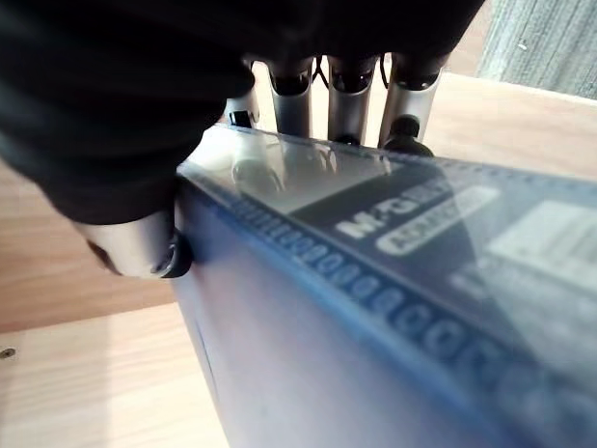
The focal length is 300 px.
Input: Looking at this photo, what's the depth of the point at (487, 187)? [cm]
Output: 6.5
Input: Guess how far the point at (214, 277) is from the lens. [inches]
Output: 3.6
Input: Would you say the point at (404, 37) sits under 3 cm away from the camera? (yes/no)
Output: no
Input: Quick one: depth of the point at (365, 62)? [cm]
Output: 11.3
